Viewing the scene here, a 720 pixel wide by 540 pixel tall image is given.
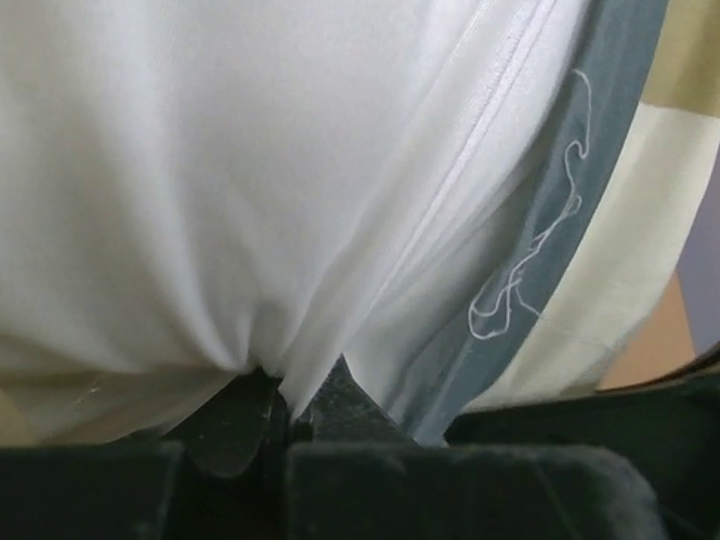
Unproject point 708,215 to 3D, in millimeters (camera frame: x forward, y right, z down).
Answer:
(517, 300, -47)

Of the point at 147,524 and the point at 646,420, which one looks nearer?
the point at 147,524

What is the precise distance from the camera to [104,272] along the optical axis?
119 millimetres

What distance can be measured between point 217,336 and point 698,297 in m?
0.529

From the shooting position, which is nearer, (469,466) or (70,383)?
(469,466)

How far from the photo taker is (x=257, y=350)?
125mm

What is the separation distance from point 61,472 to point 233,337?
94 mm

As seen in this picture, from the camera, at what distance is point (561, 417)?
182 millimetres

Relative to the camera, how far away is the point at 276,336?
12.4cm

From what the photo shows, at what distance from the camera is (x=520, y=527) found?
3.2 cm

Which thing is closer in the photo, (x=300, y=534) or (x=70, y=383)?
(x=300, y=534)

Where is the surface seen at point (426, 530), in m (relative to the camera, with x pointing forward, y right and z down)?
(0.031, 0.004, 0.014)

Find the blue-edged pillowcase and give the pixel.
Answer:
(680,48)

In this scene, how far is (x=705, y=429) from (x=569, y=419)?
3.7 cm

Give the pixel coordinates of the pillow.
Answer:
(144, 137)

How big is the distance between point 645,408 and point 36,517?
18.1 centimetres

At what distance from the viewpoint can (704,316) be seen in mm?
533

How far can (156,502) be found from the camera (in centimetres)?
3.4

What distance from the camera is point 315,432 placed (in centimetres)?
8.1
